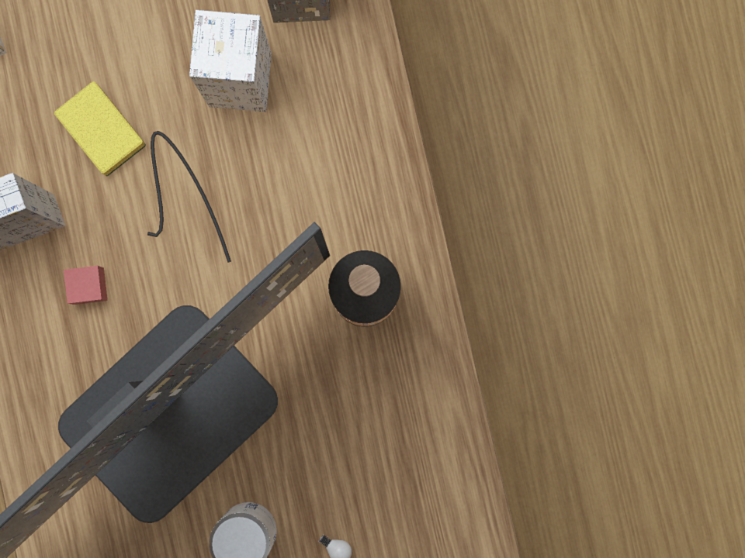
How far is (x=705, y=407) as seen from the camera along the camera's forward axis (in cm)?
229.4

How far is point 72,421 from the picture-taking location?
1.642 meters

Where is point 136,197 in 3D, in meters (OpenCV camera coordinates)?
(-0.278, -0.097, 1.667)

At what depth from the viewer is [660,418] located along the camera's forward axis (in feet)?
7.522

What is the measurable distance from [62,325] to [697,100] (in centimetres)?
117.0

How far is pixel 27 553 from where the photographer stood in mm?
1643

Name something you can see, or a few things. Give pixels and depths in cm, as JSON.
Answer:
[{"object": "cube", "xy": [85, 285], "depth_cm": 162.2}]

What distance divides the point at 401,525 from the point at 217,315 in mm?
542

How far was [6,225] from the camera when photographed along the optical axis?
1.524 m

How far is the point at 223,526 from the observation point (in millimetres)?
1525

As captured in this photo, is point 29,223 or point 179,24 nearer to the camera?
point 29,223

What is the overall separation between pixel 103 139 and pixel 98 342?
23.7cm

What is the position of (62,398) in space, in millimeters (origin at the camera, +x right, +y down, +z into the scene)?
(-363, 140, 1654)

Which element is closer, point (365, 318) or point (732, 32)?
point (365, 318)

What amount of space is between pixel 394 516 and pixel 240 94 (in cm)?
51.8

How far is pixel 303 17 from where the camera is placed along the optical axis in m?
1.659

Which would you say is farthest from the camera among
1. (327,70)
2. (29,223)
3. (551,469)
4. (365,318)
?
(551,469)

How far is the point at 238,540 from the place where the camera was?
152.4 cm
